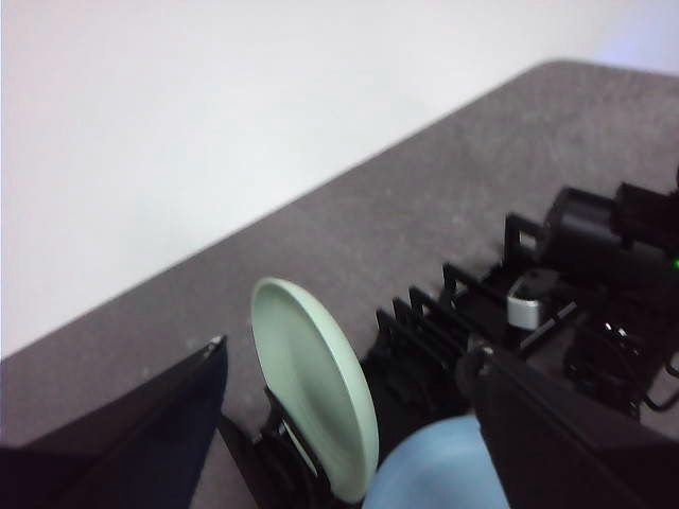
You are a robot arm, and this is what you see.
How far away from the viewer does the spot at pixel (x=81, y=287) sit?
(1) 119.8 centimetres (2) 73.2 centimetres
-> 2
How far away from the viewer does the rack at (x=423, y=330) sit?
(1) 48.5 centimetres (2) 29.0 centimetres (3) 10.3 centimetres (4) 17.3 centimetres
-> 1
How far away from the viewer does the spot at pixel (x=479, y=249) sit?
(1) 31.2 centimetres (2) 14.8 centimetres (3) 65.7 centimetres
-> 3
How far away from the viewer does the spot at pixel (x=560, y=22) sit?
(1) 48.0 centimetres (2) 104.6 centimetres
-> 2
